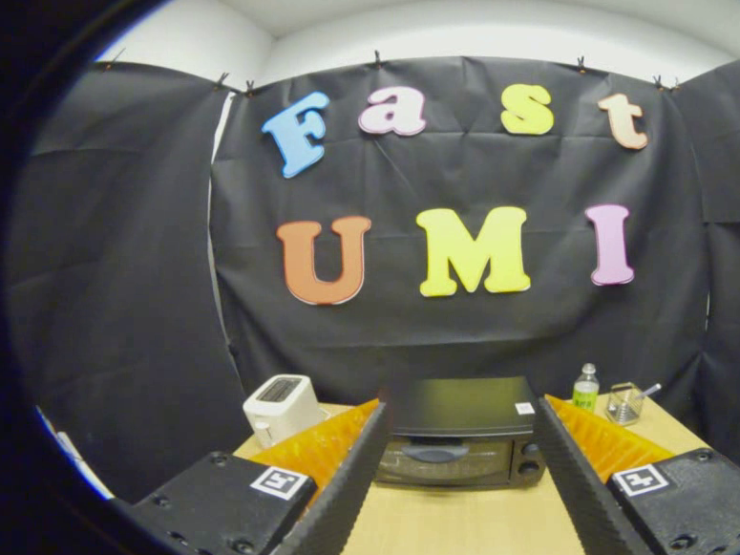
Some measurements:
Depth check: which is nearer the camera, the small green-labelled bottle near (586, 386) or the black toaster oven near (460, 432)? The black toaster oven, by the look of it.
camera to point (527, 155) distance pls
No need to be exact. It's roughly 85cm from the lens.
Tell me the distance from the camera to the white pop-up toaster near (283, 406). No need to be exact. Its depth is about 60cm.
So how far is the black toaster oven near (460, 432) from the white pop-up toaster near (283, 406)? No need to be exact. Roughly 38cm in a straight line.
